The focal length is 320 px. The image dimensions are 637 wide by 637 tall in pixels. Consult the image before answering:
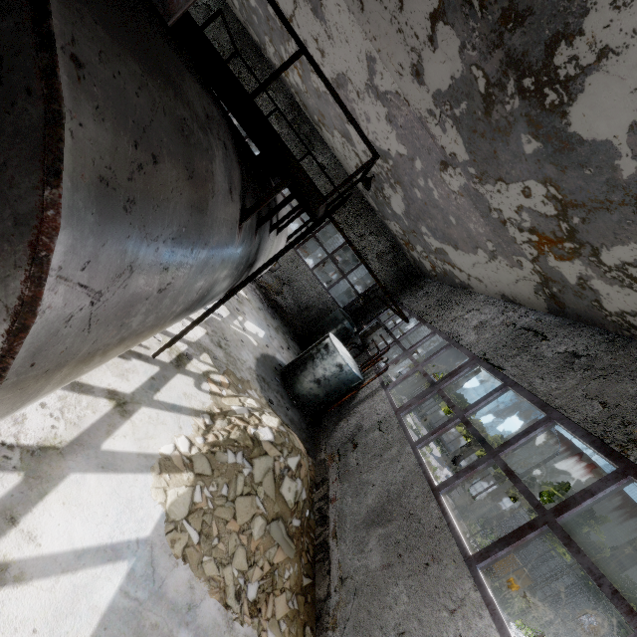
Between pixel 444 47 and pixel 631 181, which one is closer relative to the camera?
pixel 631 181

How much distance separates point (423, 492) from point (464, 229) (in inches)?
249

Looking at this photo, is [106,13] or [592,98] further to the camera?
[592,98]

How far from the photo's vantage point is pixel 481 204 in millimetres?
6793

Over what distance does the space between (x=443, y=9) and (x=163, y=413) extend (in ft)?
23.6

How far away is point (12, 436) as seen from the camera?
3.24m

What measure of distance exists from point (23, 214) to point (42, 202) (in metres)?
0.08

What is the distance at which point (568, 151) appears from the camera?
4.12 m

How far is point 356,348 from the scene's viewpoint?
13.8m

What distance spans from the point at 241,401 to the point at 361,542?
3553 mm

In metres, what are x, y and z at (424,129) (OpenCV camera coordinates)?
(2.26, -4.01, 6.78)

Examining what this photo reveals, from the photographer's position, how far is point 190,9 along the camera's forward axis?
13742 mm

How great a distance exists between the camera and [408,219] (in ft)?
38.9

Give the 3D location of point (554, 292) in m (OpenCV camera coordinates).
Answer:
(4.88, -0.54, 6.57)

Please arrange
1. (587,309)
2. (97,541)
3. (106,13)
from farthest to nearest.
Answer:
(587,309), (97,541), (106,13)

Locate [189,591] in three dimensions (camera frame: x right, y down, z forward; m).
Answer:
(-1.51, 3.20, 3.73)

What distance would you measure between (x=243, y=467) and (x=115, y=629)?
8.16ft

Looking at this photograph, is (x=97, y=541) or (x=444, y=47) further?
(x=444, y=47)

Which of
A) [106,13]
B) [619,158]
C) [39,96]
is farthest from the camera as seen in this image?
[619,158]

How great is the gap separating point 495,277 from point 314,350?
575 cm

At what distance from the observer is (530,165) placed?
4.86 meters

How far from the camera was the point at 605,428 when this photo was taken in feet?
14.9

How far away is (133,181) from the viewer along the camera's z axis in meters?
1.50
